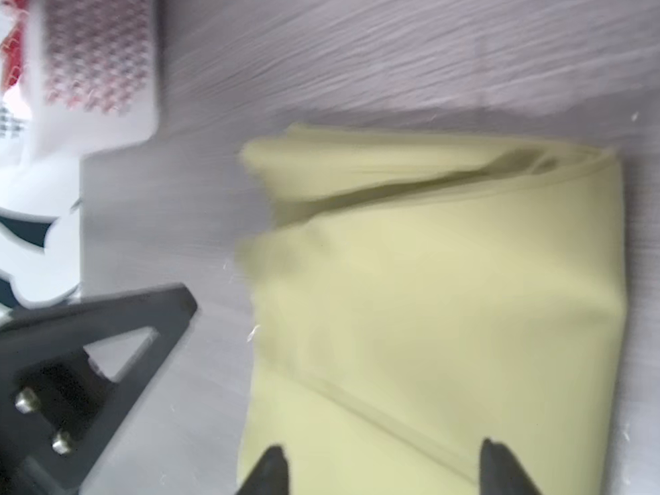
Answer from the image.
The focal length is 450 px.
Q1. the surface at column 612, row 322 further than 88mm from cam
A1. yes

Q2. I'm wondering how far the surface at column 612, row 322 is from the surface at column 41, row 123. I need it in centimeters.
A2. 38.6cm

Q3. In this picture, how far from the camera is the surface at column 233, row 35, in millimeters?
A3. 341mm

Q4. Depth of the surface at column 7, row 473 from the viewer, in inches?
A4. 7.8in

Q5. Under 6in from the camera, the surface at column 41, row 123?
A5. no

